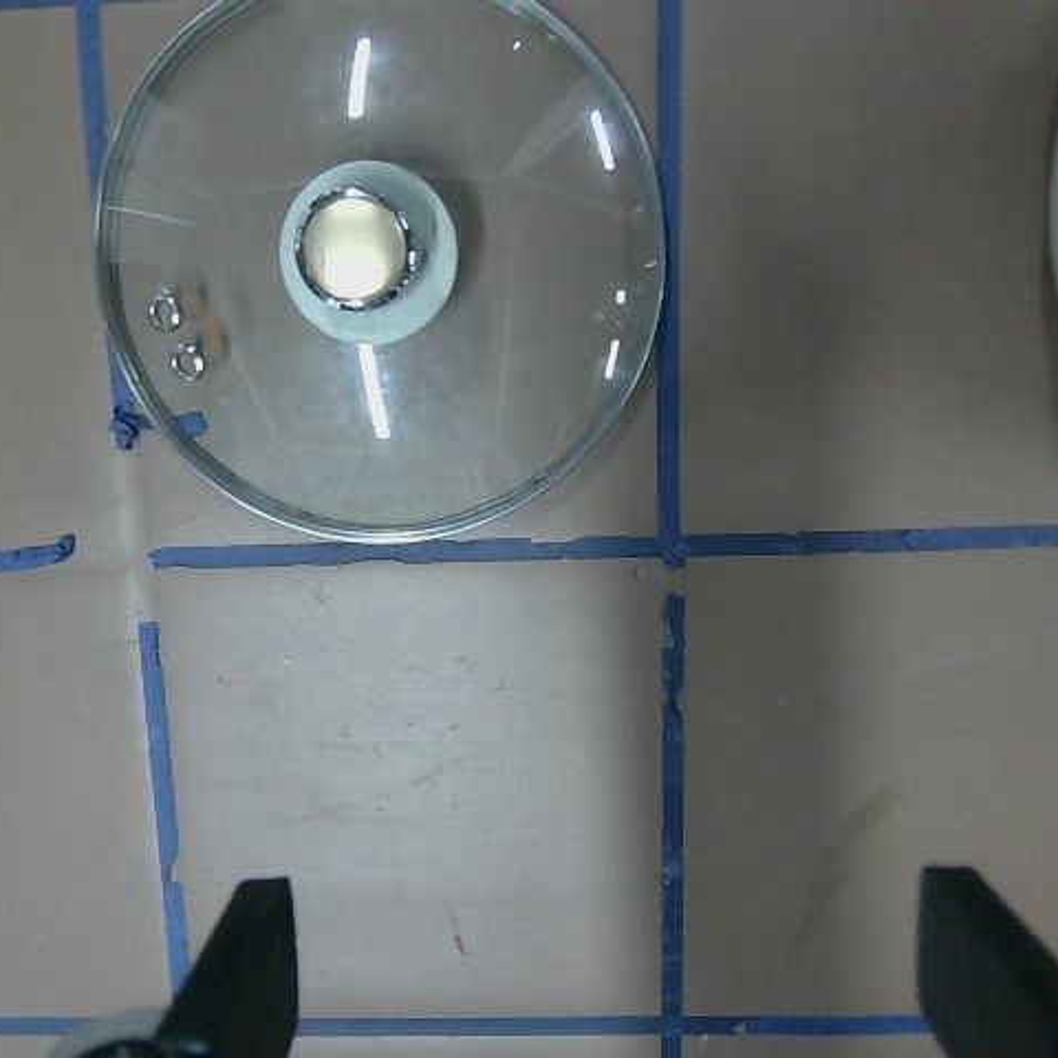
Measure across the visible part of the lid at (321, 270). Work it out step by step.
True size ~ 24.1 cm
Edges: (98, 270), (662, 270)
Size in the image = 662 - 98 = 564 px
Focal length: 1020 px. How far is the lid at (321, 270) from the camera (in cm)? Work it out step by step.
Distance = focal length * true size / size in the image = 1020 * 24.1 / 564 = 43.6 cm
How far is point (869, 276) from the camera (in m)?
0.428
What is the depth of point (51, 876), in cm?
49.3
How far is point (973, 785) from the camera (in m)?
0.469
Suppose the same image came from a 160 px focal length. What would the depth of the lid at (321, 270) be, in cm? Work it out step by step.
Distance = focal length * true size / size in the image = 160 * 24.1 / 564 = 6.8 cm
